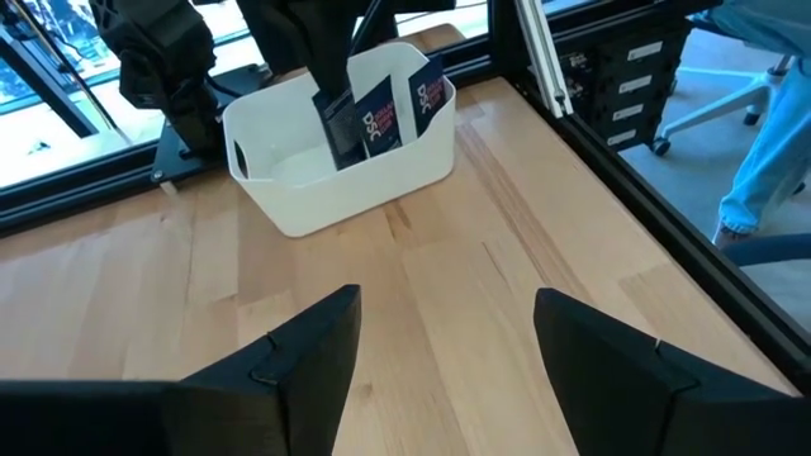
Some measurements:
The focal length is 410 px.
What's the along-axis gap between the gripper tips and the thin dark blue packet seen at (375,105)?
24.2 centimetres forward.
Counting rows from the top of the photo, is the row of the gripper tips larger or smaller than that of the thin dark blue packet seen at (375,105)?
Larger.
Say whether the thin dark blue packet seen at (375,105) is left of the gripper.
Yep
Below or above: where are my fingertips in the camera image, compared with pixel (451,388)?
Above.
